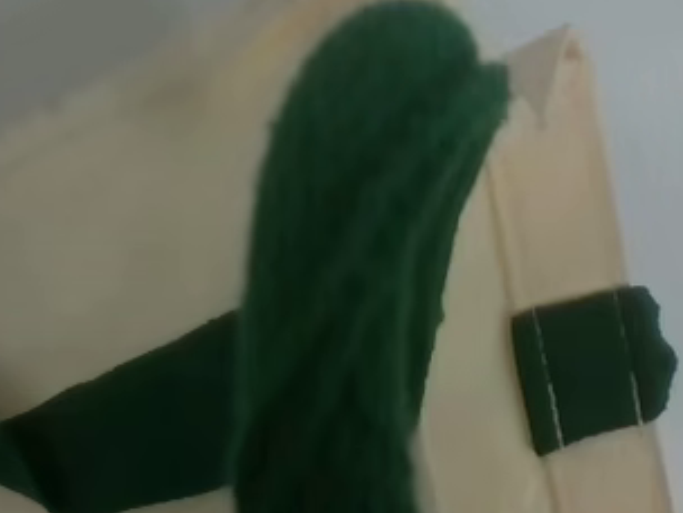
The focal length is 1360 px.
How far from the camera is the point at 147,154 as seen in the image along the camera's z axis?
1.379 feet

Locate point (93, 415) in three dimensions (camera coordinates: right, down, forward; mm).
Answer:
(-69, 44, 378)

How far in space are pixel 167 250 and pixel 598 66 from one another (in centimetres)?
16.8

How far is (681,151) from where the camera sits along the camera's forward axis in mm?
470

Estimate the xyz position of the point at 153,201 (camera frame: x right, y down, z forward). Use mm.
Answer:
(-57, -17, 413)

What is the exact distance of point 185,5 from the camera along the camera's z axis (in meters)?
0.460

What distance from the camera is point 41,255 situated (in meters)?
0.413

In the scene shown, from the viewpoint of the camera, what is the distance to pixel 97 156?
0.424m

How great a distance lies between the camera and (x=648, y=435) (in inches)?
16.77

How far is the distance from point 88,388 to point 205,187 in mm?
71

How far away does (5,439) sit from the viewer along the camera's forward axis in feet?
1.263

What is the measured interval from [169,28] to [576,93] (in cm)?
13.6

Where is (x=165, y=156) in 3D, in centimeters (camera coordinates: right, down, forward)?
(-5.4, -3.1, 41.9)

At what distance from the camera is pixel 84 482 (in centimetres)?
37.7

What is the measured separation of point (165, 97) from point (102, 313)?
73 mm

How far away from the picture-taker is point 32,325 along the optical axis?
0.405 meters
